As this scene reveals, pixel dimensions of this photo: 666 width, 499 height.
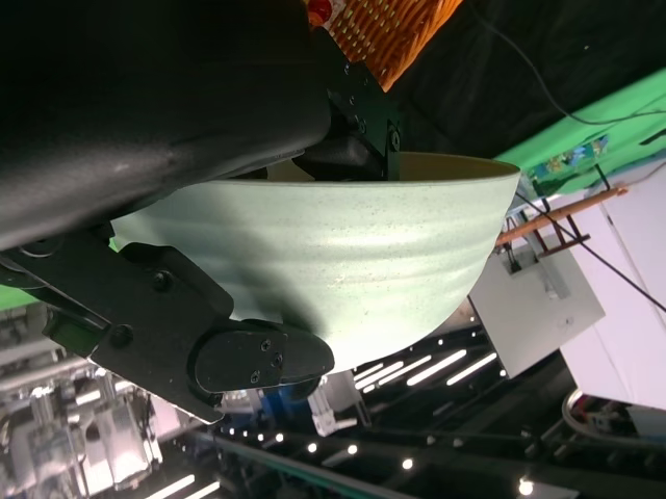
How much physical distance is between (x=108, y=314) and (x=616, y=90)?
2.448 feet

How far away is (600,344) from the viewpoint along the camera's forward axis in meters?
2.051

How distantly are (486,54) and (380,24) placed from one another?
0.522 m

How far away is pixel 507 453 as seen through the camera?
395.1cm

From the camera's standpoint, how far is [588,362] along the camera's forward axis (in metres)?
2.148

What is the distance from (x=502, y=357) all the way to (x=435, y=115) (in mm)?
806

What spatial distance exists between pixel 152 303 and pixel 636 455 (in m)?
3.701

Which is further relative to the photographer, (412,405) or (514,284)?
(412,405)

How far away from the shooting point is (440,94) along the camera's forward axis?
0.771 meters

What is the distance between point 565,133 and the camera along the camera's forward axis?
0.686m

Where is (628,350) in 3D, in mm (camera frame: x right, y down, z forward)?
(1386, 485, 1950)

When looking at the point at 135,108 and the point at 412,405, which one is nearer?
the point at 135,108

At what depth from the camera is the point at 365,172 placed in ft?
0.325

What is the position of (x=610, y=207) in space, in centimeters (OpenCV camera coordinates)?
(122.0, -19.5, 183.4)

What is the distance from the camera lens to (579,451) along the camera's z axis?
10.641 feet

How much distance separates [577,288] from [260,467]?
16.794ft

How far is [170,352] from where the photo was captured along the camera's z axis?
0.241ft

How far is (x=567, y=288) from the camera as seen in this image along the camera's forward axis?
144.1 centimetres

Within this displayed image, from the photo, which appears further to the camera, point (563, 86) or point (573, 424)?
point (573, 424)

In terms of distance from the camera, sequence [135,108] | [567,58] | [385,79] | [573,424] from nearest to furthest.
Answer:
1. [135,108]
2. [385,79]
3. [567,58]
4. [573,424]

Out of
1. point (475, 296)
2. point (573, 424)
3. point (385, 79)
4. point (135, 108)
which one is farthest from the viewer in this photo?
point (573, 424)

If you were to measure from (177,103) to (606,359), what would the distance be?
2.502 meters

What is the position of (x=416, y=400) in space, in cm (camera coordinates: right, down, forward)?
(102.6, 203.6, 552.8)
